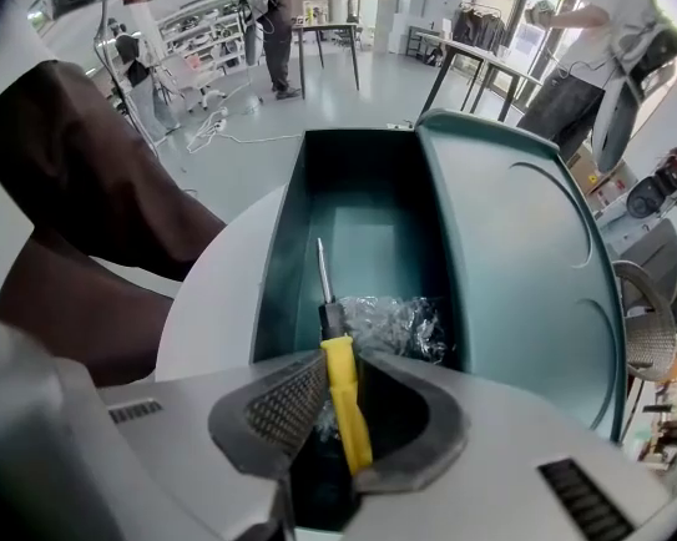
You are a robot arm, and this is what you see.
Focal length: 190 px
Q: Tell me how far into the scene the screwdriver @ (x=343, y=383) sits, measured from the camera. Answer in mm. Just the number.
A: 100
Q: How far into the scene is the open box @ (x=367, y=227), counting from the camera in mm? Just the number.
A: 152
Q: Distance of the spot at pixel (x=318, y=228) from the lens in mm? Just the number.
A: 155
Q: Can you tell how far the spot at pixel (x=493, y=344) is from the camera in mm? Just the number.
A: 63
Q: Could you estimate how far the spot at pixel (x=469, y=170) is from the camera in mm? Just the number.
A: 88
Q: When you look at this photo, can you tell me which of the two, the spot at pixel (x=203, y=126) or the spot at pixel (x=193, y=185), is positioned farther away from the camera that took it?
A: spot at pixel (x=203, y=126)
Q: Please compute the straight-line distance between the open box @ (x=367, y=227) and the screwdriver @ (x=343, y=383). Answer in mm. Just the number.
A: 115
Q: Which object lies further away from the lens, the spot at pixel (x=436, y=186) or the spot at pixel (x=311, y=101)?
A: spot at pixel (x=311, y=101)
